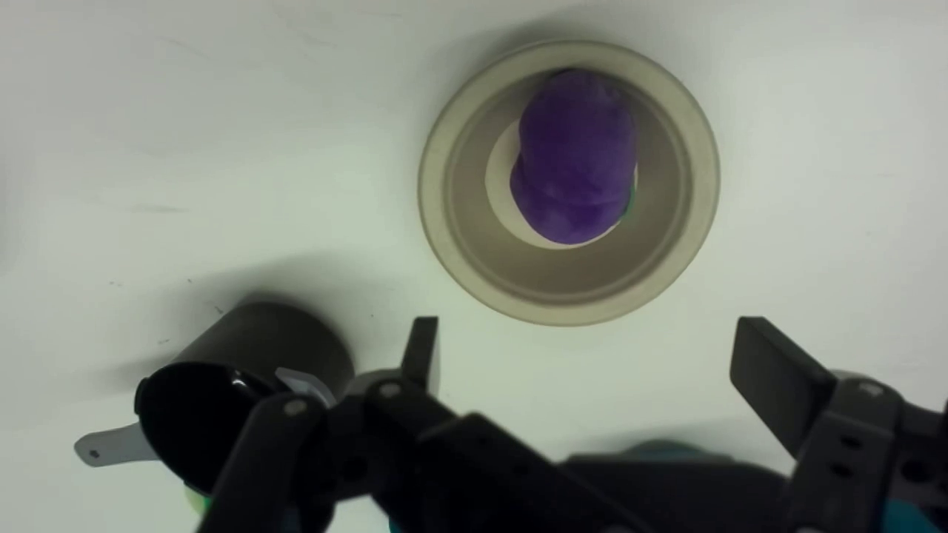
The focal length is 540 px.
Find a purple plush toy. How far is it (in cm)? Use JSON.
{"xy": [587, 183], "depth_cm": 25.4}
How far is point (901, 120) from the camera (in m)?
0.293
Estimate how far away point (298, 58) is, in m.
0.304
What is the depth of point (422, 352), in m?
0.132
